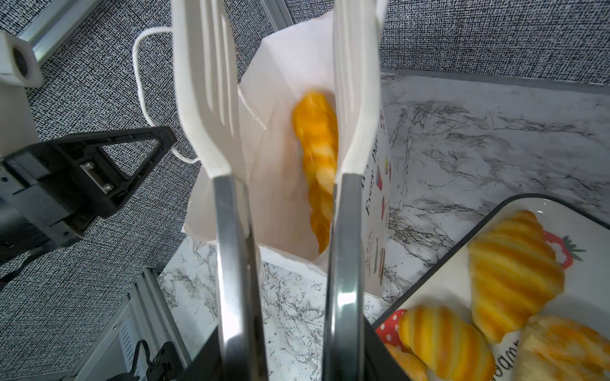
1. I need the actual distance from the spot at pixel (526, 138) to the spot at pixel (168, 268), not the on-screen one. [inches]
30.0
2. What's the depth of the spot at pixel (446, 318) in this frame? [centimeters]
24.4
